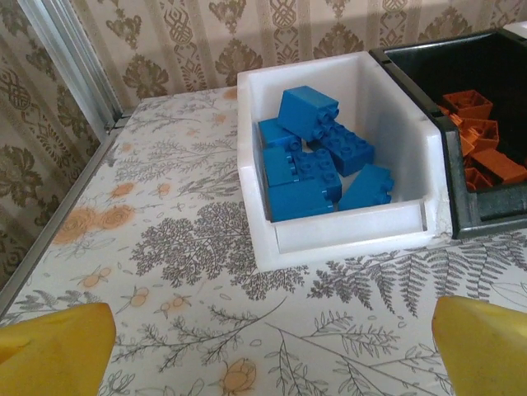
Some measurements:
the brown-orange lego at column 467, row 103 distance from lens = 30.6cm
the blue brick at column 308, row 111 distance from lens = 26.7cm
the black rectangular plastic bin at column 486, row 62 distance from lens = 29.0cm
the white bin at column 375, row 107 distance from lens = 26.1cm
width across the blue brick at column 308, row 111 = 4.8cm
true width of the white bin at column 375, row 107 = 12.1cm
